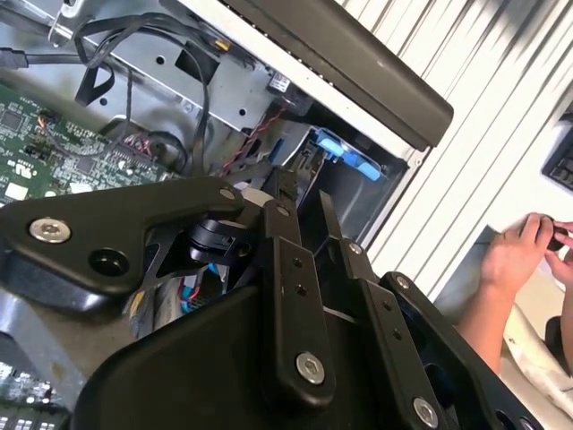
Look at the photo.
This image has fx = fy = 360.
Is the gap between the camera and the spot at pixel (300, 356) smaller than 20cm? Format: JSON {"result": true}
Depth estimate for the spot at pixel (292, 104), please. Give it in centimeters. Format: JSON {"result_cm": 21.4}
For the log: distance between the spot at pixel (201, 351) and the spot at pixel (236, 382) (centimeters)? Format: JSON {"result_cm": 0.9}
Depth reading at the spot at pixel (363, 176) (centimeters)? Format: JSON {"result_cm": 26.7}
